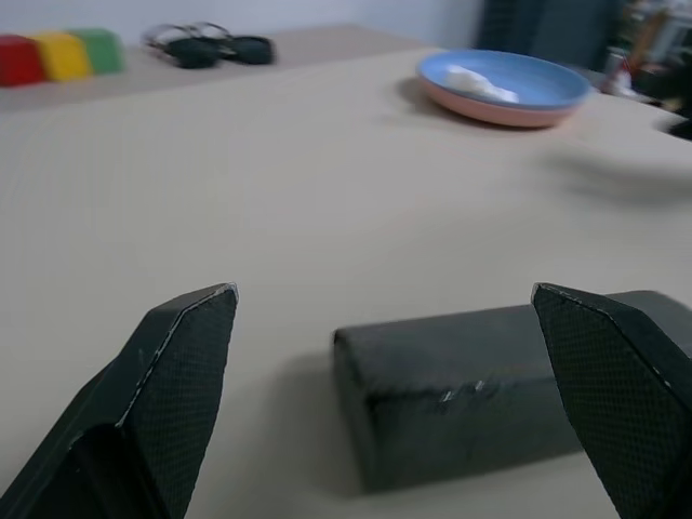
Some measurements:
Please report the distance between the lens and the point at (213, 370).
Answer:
Roughly 3.3 in
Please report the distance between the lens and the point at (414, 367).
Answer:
Roughly 5.4 in
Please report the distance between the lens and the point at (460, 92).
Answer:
Roughly 17.0 in
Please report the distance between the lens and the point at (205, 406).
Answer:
Roughly 3.1 in
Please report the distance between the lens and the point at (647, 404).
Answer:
Roughly 2.5 in
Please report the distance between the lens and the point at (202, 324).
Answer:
Roughly 3.2 in
